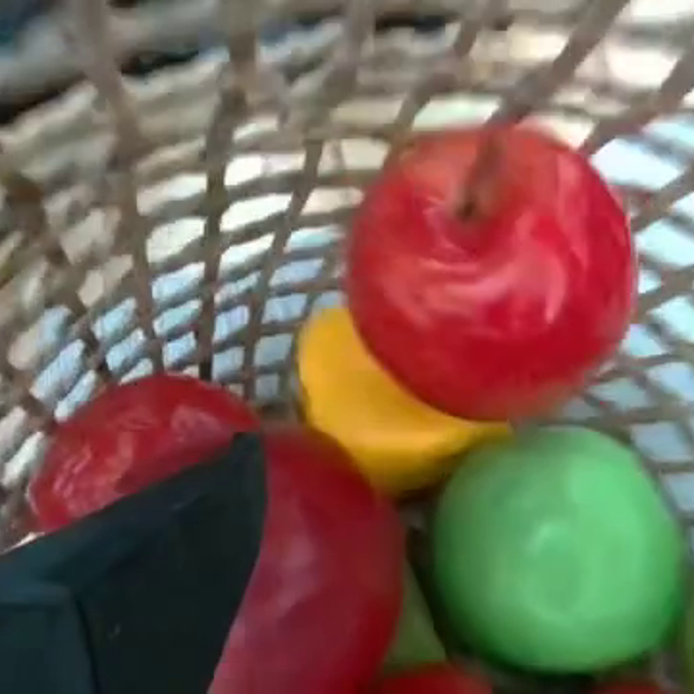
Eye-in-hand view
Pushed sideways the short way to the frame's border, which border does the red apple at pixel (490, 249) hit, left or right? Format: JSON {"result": "right"}
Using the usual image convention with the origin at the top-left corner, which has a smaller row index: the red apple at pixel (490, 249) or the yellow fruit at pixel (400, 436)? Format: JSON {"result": "the red apple"}
